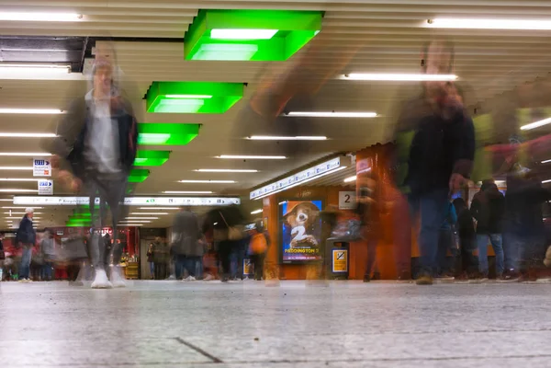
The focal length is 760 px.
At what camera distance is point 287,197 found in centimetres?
2678

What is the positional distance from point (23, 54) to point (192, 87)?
2.93m

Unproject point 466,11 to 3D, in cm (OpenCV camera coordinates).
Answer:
(228, -205, 912)

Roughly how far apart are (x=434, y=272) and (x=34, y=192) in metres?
25.0

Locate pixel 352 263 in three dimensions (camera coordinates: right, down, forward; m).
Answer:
(2.16, 2.23, 21.50)

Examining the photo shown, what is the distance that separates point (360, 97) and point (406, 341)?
1216 cm

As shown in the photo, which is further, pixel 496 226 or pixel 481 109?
pixel 481 109

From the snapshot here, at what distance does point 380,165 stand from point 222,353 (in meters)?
17.7

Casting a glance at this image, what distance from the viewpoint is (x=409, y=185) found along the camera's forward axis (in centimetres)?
548

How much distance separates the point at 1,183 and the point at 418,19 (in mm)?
20483

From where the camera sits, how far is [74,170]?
19.9ft

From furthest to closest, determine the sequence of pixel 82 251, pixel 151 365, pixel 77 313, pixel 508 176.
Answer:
pixel 82 251 > pixel 508 176 > pixel 77 313 > pixel 151 365

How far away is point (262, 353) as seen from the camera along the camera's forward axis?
5.06ft

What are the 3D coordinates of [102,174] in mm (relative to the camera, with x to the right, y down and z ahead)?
(-1357, -76, 5996)

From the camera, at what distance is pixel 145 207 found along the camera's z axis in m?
35.1

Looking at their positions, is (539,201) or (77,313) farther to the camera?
(539,201)

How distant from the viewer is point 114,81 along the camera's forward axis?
600 centimetres

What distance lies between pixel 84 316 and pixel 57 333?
0.74m

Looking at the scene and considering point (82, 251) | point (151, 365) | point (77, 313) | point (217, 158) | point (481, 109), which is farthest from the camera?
point (217, 158)

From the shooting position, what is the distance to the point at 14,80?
12.1 meters

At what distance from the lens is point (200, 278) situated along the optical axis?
15.5 metres

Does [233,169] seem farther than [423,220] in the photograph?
Yes

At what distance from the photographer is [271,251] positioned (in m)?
26.2
